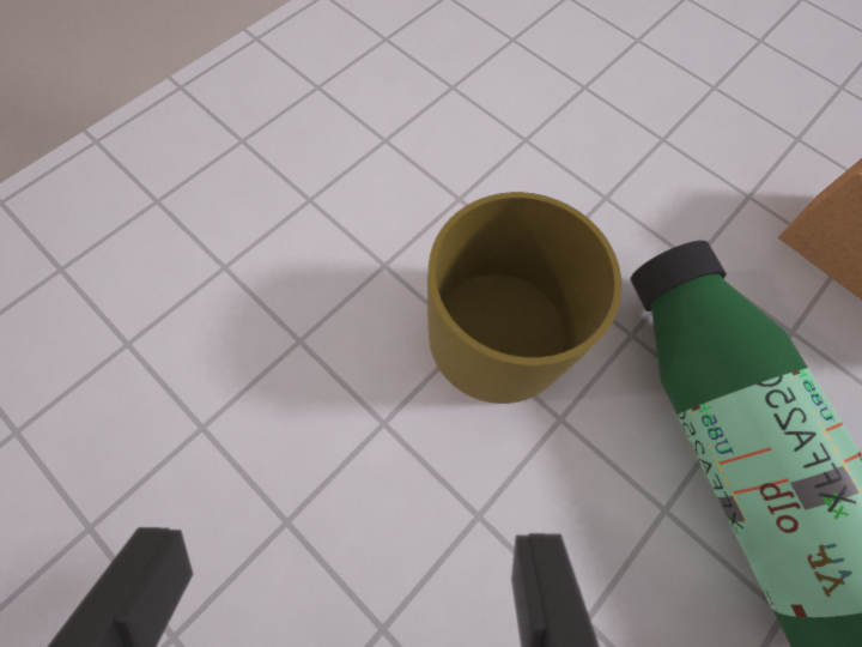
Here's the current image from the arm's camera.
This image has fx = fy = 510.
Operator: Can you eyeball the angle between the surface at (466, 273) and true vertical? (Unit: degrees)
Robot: 3 deg
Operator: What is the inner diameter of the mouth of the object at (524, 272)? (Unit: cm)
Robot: 5.5 cm
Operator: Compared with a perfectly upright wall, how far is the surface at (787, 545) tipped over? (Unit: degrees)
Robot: 32 deg
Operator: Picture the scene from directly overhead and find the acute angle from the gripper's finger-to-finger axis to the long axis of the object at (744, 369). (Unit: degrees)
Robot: 72 deg
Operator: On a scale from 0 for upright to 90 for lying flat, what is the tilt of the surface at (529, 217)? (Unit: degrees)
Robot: 1 deg
